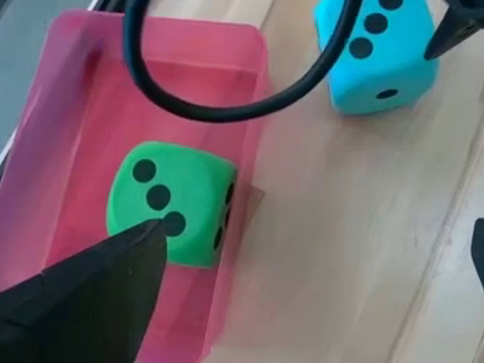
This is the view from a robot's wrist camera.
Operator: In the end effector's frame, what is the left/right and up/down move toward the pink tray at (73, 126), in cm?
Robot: 20.3 cm left and 5.7 cm down
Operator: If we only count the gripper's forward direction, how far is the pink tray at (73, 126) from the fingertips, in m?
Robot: 0.295 m
